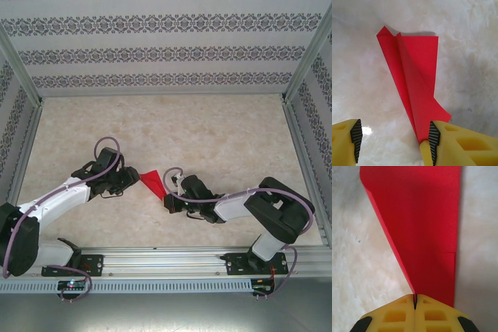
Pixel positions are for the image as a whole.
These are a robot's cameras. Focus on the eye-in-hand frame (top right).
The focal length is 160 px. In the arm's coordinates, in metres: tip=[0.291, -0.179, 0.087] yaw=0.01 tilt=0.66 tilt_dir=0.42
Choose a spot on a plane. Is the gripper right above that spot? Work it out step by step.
Plane: pixel (416, 71)
Where the gripper would land: (350, 91)
Offset right in the image ≈ 0.079 m
Offset up in the image ≈ 0.010 m
Image right, in the arm's axes = (cos(yaw), sin(yaw)) = (cos(0.01), sin(0.01)) = (1.000, 0.010)
Image up, in the arm's axes = (-sin(yaw), cos(yaw)) = (-0.010, 1.000)
Move = offset right × image right + offset up × image up = 0.079 × (1.000, 0.010) + 0.010 × (-0.010, 1.000) = (0.079, 0.011) m
Target = tip + move = (0.291, -0.179) + (0.079, 0.011) = (0.370, -0.168) m
Length of the move = √(0.079² + 0.011²) = 0.080 m
Lined up (within 0.02 m)? 0.080 ≥ 0.02, so no
